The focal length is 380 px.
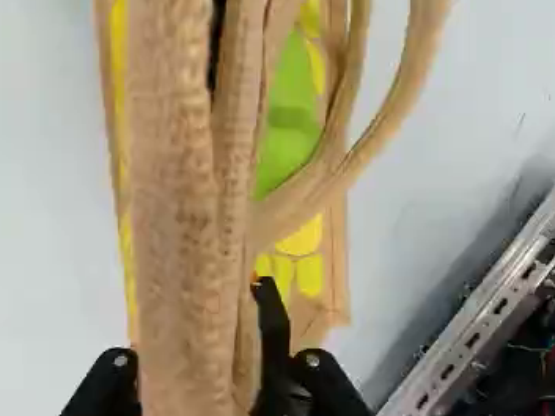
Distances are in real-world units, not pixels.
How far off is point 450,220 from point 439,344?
15.7 cm

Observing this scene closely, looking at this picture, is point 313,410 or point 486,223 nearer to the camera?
point 313,410

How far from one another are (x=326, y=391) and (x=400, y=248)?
432mm

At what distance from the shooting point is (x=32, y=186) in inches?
15.98

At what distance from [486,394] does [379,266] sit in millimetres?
187

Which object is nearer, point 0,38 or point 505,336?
point 0,38

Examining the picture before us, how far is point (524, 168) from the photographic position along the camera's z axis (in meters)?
0.53

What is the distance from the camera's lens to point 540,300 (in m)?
0.47

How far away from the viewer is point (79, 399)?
104 mm

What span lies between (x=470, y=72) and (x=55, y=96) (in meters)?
0.48

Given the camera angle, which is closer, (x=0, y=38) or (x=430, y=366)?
(x=0, y=38)

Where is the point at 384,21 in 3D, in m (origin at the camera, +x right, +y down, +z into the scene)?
(0.116, -0.209, 0.441)

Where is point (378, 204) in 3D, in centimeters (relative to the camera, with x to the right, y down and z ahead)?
(12.3, -0.4, 50.3)

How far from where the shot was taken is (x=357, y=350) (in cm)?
55.8

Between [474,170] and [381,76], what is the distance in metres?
0.17

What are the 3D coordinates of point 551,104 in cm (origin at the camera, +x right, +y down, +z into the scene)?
(32.4, -12.6, 50.7)

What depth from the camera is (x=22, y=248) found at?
42.4cm

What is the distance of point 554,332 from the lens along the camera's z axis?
1.554 feet

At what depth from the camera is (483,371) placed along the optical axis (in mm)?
491

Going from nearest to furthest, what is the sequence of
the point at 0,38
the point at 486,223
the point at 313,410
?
the point at 313,410, the point at 0,38, the point at 486,223

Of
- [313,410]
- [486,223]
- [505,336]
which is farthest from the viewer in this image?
[486,223]

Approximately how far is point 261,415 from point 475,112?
1.590 feet

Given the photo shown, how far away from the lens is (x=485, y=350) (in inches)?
18.99
